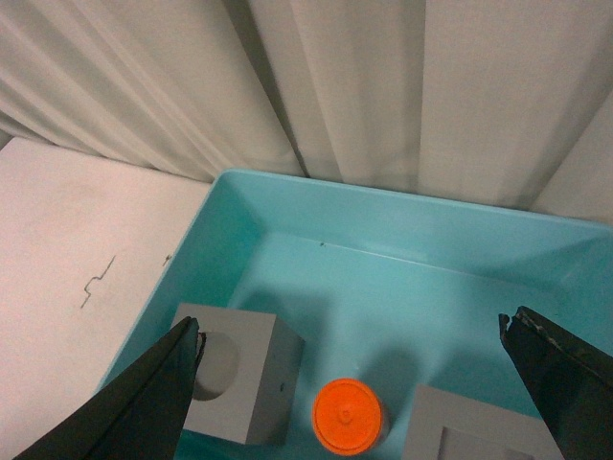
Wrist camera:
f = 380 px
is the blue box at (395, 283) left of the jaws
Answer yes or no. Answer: no
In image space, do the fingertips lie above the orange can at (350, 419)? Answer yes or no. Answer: yes
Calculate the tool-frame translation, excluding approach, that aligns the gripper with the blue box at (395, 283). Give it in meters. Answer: right by 0.075 meters; down by 0.152 meters
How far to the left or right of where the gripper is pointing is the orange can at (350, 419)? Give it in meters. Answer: right by 0.019 meters
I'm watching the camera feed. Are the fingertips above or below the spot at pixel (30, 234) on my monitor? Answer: below
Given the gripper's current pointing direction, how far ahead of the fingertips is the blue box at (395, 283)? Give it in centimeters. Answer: 21.5 centimeters
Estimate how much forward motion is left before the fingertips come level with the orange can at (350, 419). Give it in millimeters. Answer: 75 millimeters
